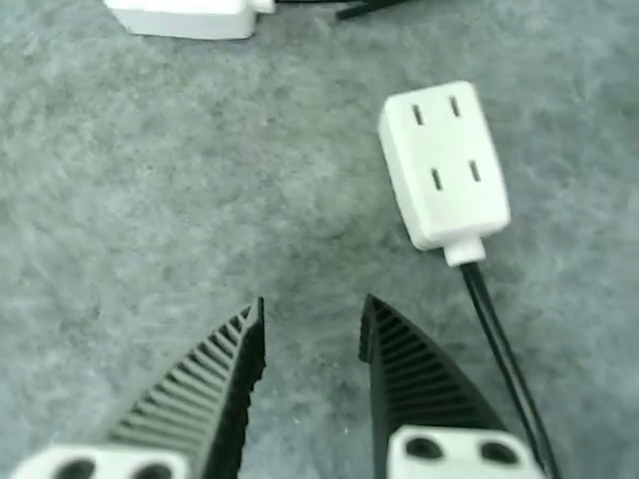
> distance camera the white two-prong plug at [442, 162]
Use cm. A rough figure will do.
14 cm.
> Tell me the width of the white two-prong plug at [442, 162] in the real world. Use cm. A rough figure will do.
3 cm.
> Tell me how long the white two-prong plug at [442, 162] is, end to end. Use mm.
56 mm.
